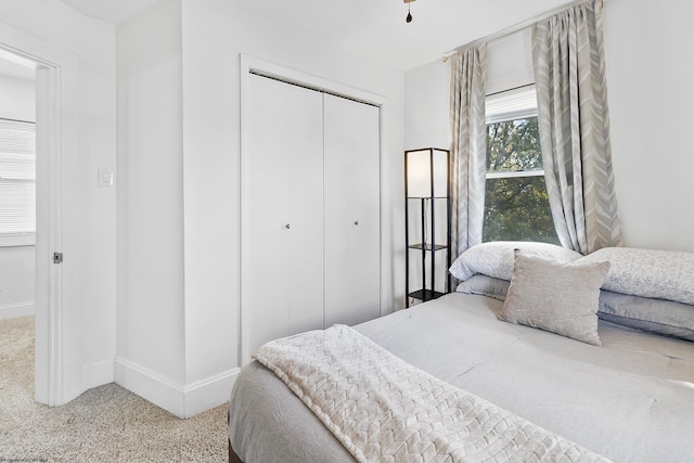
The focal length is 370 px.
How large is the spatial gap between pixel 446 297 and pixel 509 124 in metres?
1.46

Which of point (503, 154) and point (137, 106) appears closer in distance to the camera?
point (137, 106)

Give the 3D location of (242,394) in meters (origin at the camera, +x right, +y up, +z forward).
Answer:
(-0.37, -0.58, 1.33)

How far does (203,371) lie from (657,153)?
292cm

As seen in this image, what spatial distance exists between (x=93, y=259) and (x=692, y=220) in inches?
141

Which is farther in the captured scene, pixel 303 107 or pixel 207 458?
pixel 303 107

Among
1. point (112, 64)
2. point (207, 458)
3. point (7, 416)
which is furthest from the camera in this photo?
point (112, 64)

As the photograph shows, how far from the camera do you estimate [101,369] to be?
2.51m

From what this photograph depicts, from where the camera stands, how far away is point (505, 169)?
291cm

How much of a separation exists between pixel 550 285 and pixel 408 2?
1.75m

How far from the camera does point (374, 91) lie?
319 centimetres

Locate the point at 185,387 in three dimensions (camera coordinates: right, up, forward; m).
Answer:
(-0.91, -0.88, 2.12)

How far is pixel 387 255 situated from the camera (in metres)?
3.38

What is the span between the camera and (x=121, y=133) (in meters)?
2.49

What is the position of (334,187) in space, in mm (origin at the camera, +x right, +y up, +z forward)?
(-97, 347, 2924)

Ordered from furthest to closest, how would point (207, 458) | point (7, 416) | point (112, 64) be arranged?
point (112, 64) > point (7, 416) > point (207, 458)

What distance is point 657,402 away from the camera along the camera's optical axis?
3.76ft

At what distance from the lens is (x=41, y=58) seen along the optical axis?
7.09 ft

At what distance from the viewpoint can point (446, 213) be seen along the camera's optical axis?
318 cm

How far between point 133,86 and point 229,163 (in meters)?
0.84

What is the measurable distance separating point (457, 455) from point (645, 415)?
0.66 m

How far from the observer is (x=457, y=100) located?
3.02 m
